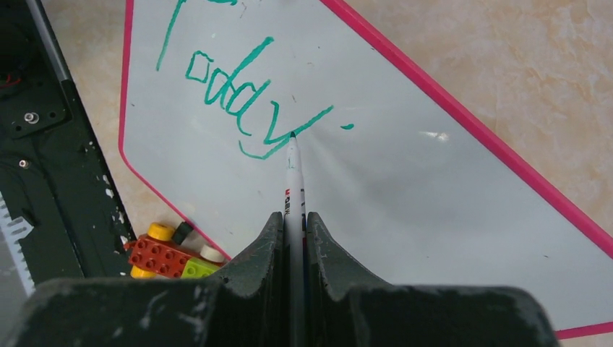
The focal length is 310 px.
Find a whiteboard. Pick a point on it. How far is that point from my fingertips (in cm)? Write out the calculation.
Where the fingertips would meet: pixel (298, 219), depth ≈ 14.9 cm
Whiteboard: pixel (249, 70), depth ≈ 19.3 cm
Ahead = object depth − fingertip depth = 19.3 − 14.9 = 4.4 cm
Right of the fingertips ≈ -3.1 cm
Down from the fingertips ≈ -8.6 cm
Straight-line distance = √(ahead² + right² + down²) = √(4.4² + (-3.1)² + (-8.6)²) = 10.1 cm
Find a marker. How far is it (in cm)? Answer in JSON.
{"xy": [294, 224], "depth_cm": 12.2}
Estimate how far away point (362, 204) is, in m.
0.209
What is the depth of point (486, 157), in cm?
15.3
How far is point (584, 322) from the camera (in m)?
0.177
